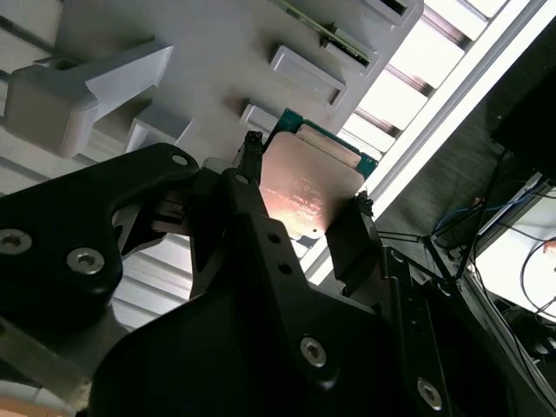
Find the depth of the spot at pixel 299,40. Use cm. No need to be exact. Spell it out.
twenty-five centimetres

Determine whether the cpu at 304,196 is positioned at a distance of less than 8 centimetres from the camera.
nope

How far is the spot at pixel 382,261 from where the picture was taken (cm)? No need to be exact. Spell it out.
eleven centimetres

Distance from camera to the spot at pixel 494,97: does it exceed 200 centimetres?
nope

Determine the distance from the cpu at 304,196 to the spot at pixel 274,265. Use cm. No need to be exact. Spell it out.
eight centimetres

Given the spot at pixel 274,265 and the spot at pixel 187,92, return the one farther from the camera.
the spot at pixel 187,92

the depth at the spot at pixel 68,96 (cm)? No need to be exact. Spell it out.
thirteen centimetres

